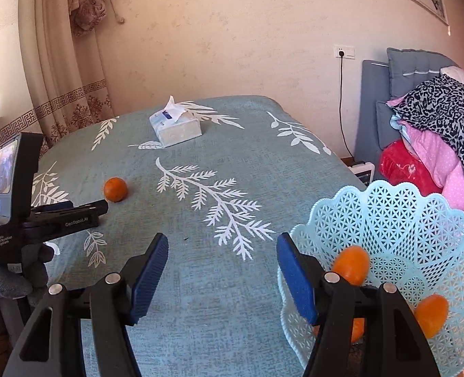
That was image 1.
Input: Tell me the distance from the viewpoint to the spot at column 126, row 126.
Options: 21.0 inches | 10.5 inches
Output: 21.0 inches
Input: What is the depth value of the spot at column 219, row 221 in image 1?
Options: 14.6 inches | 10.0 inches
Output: 10.0 inches
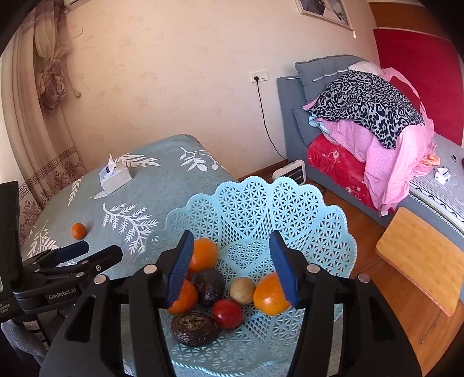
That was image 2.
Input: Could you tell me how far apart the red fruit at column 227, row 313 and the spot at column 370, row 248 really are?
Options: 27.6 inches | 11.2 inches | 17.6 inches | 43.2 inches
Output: 43.2 inches
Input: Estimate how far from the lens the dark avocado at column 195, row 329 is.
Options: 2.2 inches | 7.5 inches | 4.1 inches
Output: 4.1 inches
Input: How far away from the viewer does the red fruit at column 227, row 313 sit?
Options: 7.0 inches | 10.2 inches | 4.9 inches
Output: 4.9 inches
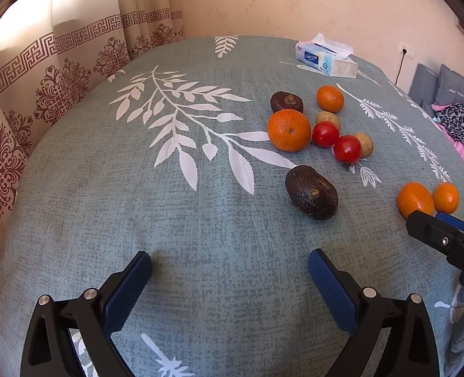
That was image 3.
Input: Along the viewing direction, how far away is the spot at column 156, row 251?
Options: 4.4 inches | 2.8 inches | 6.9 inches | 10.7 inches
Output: 4.4 inches
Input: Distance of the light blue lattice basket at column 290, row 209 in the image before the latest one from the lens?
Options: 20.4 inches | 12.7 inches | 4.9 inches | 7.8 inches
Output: 7.8 inches
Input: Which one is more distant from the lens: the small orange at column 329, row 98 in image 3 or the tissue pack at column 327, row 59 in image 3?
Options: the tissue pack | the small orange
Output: the tissue pack
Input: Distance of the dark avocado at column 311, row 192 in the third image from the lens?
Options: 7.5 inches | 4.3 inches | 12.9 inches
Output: 4.3 inches
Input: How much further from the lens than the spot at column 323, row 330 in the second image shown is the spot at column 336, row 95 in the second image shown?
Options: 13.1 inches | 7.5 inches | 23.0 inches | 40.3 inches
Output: 40.3 inches
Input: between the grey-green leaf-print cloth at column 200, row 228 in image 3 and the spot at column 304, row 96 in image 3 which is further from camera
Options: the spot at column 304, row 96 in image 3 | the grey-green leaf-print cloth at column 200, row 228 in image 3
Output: the spot at column 304, row 96 in image 3
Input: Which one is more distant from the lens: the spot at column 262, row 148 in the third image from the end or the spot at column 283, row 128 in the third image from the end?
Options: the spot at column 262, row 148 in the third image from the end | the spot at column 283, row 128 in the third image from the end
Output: the spot at column 283, row 128 in the third image from the end
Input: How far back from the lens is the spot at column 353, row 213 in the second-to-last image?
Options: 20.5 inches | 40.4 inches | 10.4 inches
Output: 40.4 inches
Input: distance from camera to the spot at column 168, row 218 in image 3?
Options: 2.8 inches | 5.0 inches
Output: 5.0 inches
